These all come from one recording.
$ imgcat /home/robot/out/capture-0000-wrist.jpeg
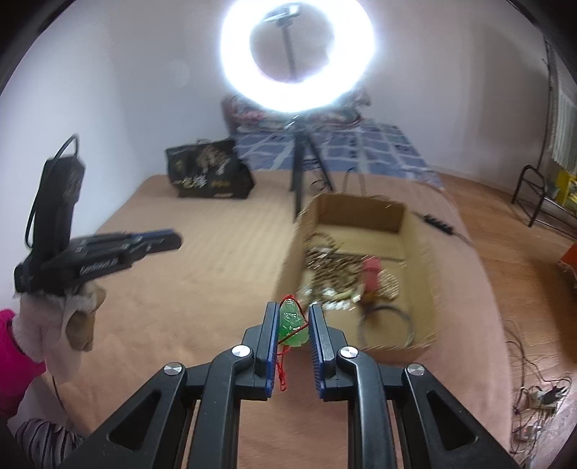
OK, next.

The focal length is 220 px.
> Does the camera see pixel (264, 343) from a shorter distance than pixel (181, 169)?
yep
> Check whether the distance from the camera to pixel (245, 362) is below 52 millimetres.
nope
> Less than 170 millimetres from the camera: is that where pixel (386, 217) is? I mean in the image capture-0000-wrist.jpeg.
nope
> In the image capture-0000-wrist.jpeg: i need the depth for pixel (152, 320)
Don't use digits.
two hundred seventy-six millimetres
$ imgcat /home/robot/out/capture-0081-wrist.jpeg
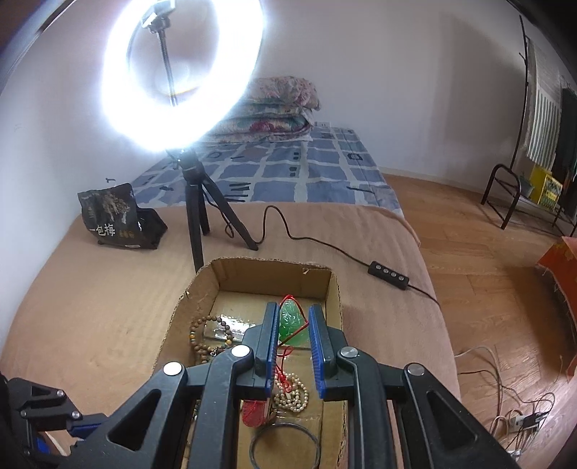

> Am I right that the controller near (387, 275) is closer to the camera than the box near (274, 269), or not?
nope
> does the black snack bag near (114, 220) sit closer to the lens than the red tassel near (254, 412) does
nope
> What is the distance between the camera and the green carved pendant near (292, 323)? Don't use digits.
one hundred twenty-seven millimetres
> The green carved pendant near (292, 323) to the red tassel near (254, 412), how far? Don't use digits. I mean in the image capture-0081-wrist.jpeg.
one hundred millimetres
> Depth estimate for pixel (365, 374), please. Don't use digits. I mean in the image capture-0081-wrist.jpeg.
sixty-four millimetres
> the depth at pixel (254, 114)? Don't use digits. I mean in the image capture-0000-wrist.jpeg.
one thousand twenty-six millimetres
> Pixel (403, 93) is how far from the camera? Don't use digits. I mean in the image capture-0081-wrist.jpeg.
one thousand thirty-eight millimetres
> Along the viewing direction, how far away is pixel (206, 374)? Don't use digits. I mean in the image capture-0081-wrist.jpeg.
seventy millimetres
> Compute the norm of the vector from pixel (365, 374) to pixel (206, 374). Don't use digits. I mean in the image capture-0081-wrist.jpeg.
fifty-eight millimetres
